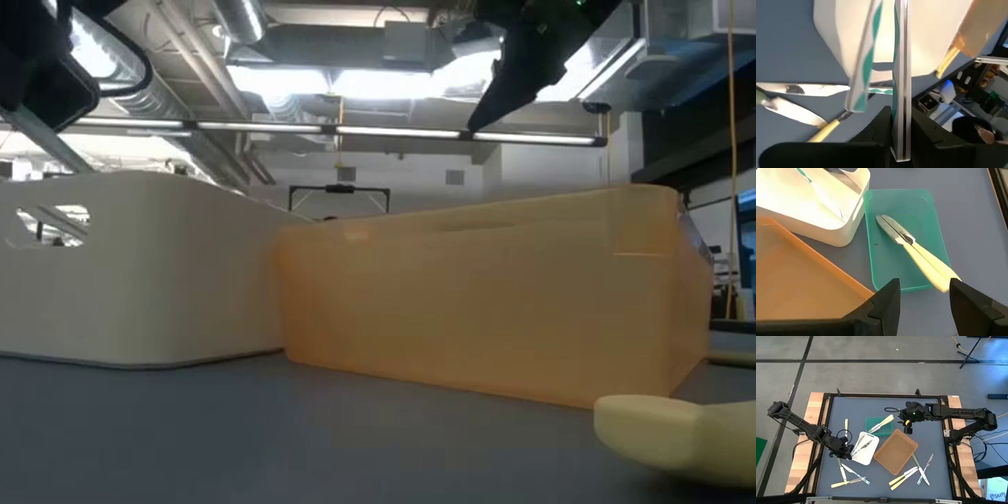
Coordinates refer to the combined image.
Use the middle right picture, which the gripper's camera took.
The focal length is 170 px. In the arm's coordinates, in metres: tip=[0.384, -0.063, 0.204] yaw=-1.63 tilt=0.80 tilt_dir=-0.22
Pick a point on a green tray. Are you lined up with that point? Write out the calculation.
Green tray: at (889, 262)
Spot straight below the gripper: (893, 319)
Gap right in the picture ≈ -0.011 m
Gap up in the picture ≈ 0.107 m
Picture right, in the arm's axes = (cos(yaw), sin(yaw)) = (cos(-1.63), sin(-1.63)) = (-0.059, -0.998)
Picture up, in the arm's axes = (-sin(yaw), cos(yaw)) = (0.998, -0.059)
Move = gap right * picture right + gap up * picture up = -0.011 * (-0.059, -0.998) + 0.107 * (0.998, -0.059) = (0.107, 0.005) m
Goal = tip + move = (0.384, -0.063) + (0.107, 0.005) = (0.491, -0.058) m
Distance to move = sqrt(0.107^2 + 0.005^2) = 0.107 m
Lined up (within 0.02 m)? 0.107 >= 0.02, so no
